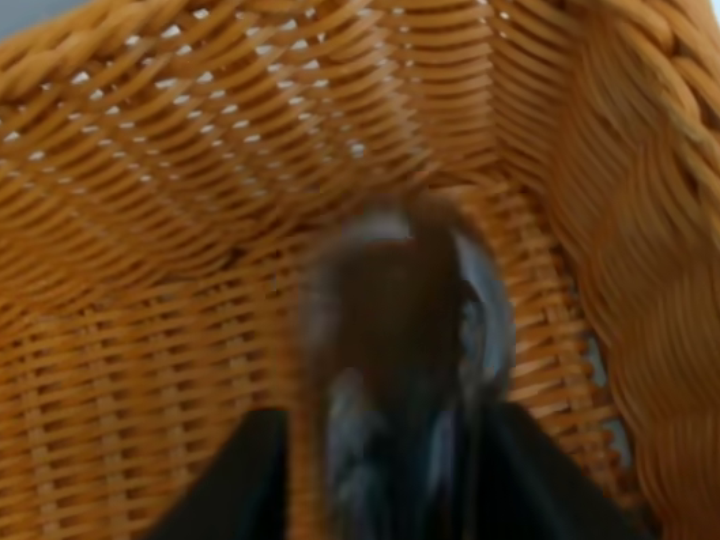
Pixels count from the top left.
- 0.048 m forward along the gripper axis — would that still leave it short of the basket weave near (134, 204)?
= Yep.
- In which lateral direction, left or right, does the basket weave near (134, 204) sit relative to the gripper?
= left
